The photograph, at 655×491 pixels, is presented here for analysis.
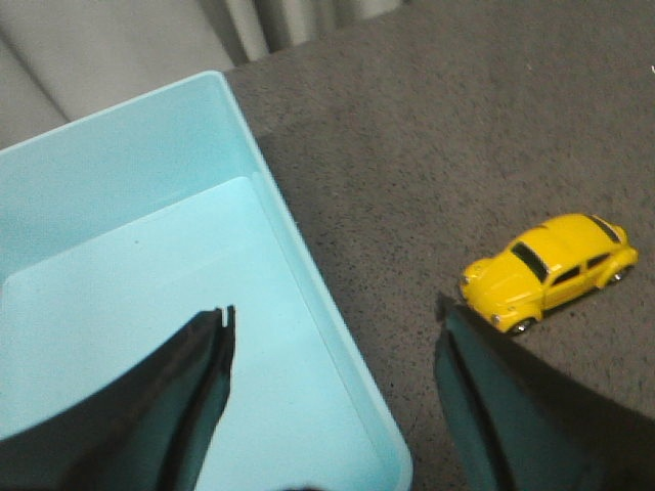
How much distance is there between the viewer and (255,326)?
33.9 centimetres

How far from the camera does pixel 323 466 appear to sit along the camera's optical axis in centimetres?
27.4

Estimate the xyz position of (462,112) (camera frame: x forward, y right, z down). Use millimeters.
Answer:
(444, 118, -98)

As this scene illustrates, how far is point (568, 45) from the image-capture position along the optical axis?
0.475 m

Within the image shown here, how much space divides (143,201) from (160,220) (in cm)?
2.1

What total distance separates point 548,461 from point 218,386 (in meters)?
0.064

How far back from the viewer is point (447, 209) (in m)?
0.375

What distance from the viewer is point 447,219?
36.9cm

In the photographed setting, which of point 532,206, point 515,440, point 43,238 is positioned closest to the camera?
point 515,440

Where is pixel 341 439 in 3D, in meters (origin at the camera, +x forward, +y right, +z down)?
(0.281, 0.007, 0.121)

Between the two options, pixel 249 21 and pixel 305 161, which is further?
pixel 249 21

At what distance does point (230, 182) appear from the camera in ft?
1.439

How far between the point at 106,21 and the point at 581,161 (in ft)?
1.478

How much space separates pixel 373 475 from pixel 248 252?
7.16 inches

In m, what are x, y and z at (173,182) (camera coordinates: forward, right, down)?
(0.420, -0.129, -0.034)

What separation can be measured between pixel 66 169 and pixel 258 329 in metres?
0.191

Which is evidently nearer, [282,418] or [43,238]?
[282,418]

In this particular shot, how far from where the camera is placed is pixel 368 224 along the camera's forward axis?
381 millimetres

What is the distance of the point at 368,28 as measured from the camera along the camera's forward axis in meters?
0.570

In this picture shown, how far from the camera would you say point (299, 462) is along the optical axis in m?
0.278

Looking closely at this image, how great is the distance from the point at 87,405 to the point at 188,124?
0.341 meters

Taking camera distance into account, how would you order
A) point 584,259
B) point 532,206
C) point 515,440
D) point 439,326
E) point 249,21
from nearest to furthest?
point 515,440
point 584,259
point 439,326
point 532,206
point 249,21

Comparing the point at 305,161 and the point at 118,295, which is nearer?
the point at 118,295
